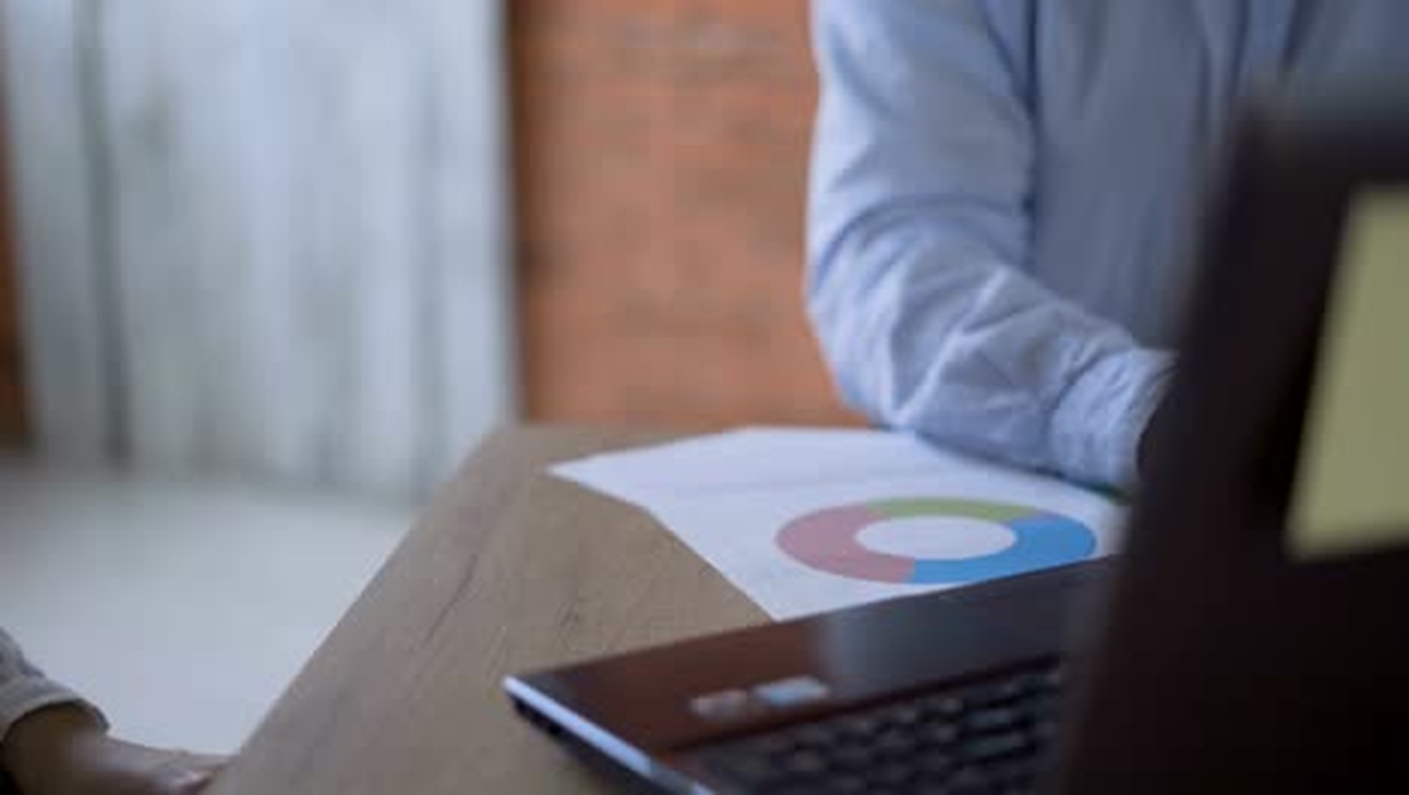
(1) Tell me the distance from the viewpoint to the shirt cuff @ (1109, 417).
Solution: Approx. 1.43 meters.
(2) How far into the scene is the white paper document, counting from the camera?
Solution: Approx. 1.39 meters.
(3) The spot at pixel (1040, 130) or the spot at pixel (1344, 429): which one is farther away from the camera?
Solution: The spot at pixel (1040, 130).
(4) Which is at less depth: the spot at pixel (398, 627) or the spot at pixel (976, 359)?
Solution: The spot at pixel (398, 627).
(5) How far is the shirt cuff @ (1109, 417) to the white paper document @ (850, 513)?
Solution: Approx. 0.13 meters.
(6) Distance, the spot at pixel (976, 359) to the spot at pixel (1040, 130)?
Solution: Approx. 0.22 meters.
